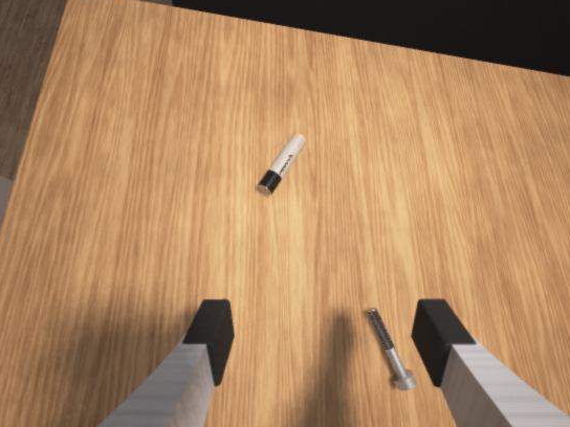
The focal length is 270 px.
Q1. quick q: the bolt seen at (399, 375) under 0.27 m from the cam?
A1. Yes.

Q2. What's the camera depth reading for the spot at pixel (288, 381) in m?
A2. 0.141 m.

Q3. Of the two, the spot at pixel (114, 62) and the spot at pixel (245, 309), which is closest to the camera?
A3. The spot at pixel (245, 309).

